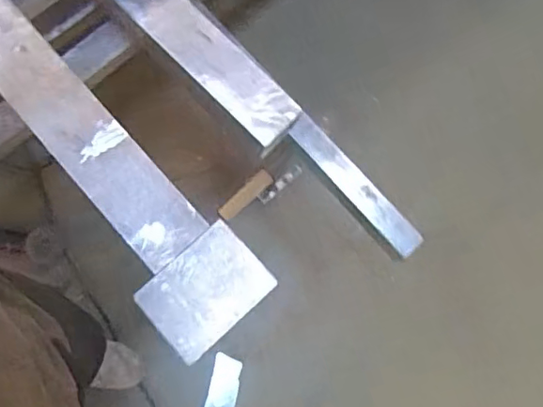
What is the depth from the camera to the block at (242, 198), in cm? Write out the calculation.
Opposite edges: (222, 220), (270, 173)
Actual size across the view ≈ 17.4 cm
Size in the image = √((270 − 222)² + (220 − 173)²) = 67 px
Focal length ≈ 560 px
Distance from the camera = focal length × actual size / size in the image = 560 × 17.4 / 67 = 145.4 cm
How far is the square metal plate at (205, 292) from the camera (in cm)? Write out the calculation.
Opposite edges: (160, 334), (252, 251)
Actual size across the view ≈ 16.7 cm
Size in the image = √((252 − 160)² + (334 − 251)²) = 124 px
Distance from the camera = focal length × actual size / size in the image = 560 × 16.7 / 124 = 75.4 cm
